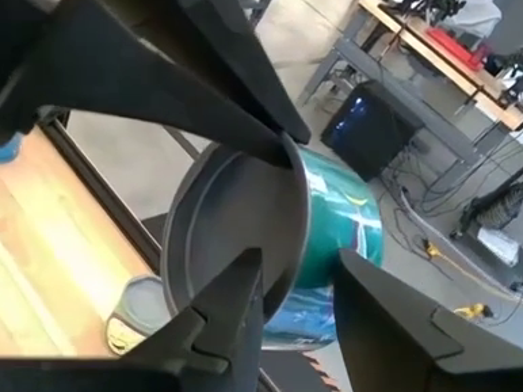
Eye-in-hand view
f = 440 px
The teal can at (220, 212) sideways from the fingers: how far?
2.0 centimetres to the left

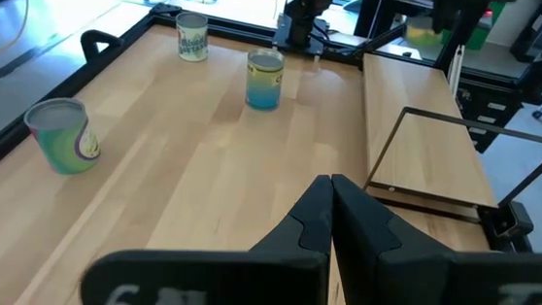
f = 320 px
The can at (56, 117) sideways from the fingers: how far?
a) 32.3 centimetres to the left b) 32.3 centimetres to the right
a

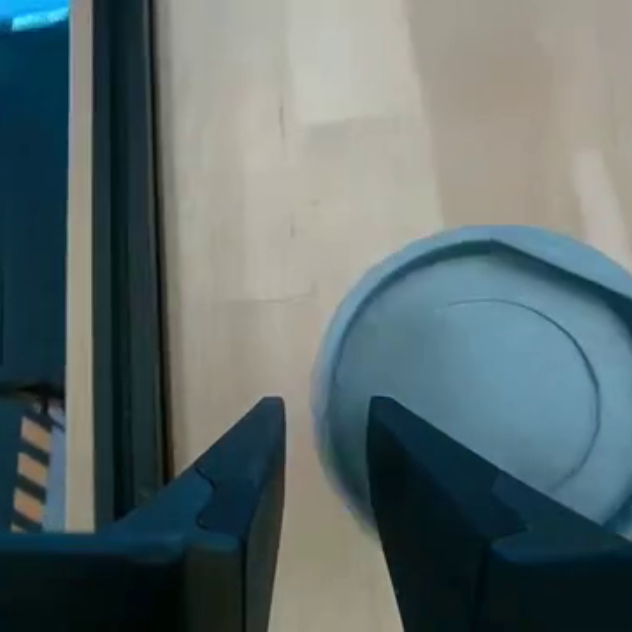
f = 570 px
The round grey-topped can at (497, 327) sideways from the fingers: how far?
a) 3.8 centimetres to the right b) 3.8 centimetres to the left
a

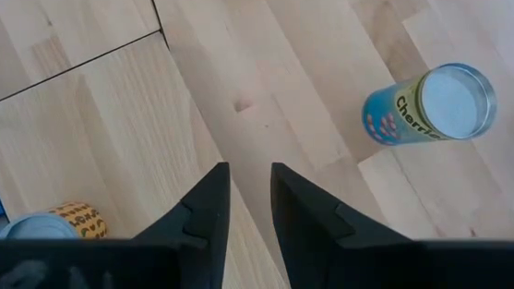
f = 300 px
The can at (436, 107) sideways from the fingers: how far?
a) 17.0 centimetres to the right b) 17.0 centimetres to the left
a

